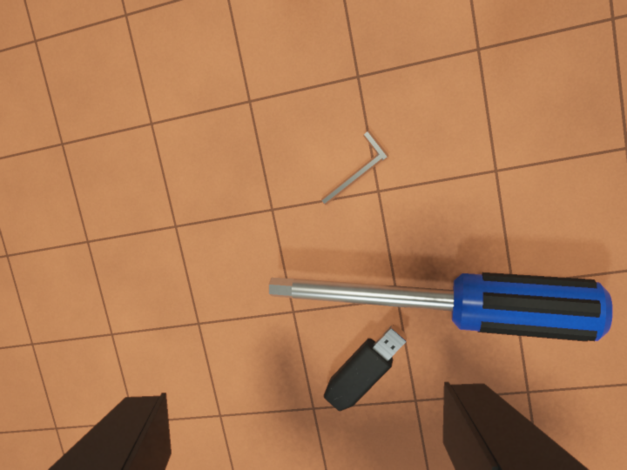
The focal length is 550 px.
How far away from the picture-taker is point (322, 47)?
0.215 meters

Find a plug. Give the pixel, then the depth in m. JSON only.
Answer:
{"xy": [363, 369], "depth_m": 0.225}

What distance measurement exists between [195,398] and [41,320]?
0.086 m

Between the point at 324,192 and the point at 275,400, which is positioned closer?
the point at 324,192

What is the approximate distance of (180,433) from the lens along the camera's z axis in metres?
0.263

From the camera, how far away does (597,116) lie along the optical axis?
19.8cm

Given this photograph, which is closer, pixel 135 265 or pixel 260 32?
pixel 260 32

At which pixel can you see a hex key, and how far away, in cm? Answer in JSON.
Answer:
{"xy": [360, 171], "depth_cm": 21.8}

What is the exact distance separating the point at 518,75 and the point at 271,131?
9.7cm

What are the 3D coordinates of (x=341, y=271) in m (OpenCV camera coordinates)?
(0.012, 0.016, 0.230)

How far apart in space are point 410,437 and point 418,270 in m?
0.075

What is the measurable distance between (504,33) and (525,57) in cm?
1.1

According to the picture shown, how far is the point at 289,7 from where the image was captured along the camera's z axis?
0.704ft

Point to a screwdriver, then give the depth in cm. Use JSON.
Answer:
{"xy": [483, 302], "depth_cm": 19.7}

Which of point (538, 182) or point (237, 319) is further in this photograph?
point (237, 319)

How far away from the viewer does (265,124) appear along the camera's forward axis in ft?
0.740

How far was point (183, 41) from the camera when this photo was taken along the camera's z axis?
0.226m

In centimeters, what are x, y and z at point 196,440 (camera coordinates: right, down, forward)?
(-5.6, 9.8, 26.2)

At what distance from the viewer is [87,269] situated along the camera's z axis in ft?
0.843

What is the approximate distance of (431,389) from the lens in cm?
23.1
